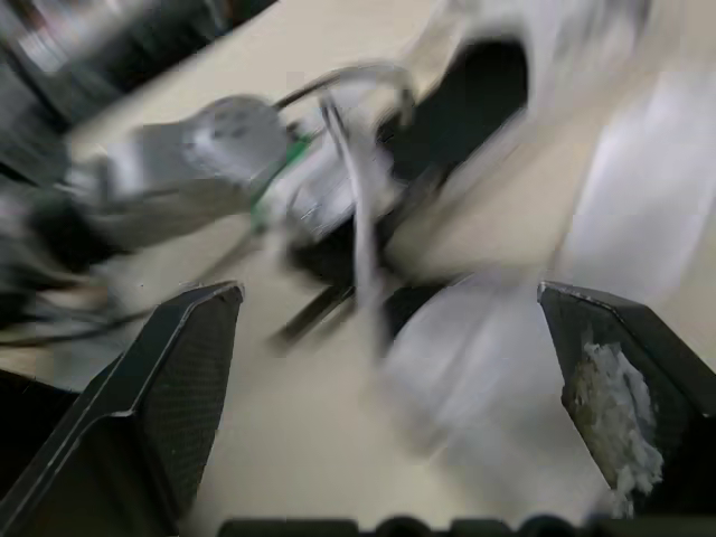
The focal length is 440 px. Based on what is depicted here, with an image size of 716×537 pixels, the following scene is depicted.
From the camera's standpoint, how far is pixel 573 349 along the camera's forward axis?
88 millimetres

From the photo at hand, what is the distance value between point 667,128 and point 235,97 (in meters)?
0.26

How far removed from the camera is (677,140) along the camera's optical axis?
0.26 meters

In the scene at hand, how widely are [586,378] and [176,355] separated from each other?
0.241ft

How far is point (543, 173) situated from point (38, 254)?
0.31 metres

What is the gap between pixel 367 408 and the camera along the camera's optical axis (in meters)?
0.24

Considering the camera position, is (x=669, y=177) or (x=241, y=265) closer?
(x=669, y=177)

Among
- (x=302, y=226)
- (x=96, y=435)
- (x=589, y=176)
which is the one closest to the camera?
(x=96, y=435)

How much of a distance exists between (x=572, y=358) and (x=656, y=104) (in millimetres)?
273

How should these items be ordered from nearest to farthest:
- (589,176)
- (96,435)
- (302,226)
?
1. (96,435)
2. (302,226)
3. (589,176)

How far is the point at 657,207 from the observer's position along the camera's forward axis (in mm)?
239

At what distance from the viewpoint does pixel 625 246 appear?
0.23 meters

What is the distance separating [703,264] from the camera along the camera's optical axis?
214 mm

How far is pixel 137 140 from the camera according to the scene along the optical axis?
238 mm

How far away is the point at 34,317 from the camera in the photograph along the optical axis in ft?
0.96

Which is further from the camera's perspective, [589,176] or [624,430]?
[589,176]

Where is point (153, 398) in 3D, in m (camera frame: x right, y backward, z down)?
(-0.029, -0.061, 0.018)

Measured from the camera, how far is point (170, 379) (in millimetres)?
66

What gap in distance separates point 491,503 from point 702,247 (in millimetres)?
167

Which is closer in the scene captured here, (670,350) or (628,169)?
(670,350)

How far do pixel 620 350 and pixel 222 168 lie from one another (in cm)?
20.7

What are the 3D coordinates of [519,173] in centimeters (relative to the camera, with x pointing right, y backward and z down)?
(10.7, -28.3, -6.6)

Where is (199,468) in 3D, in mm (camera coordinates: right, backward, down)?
(-27, -75, 33)
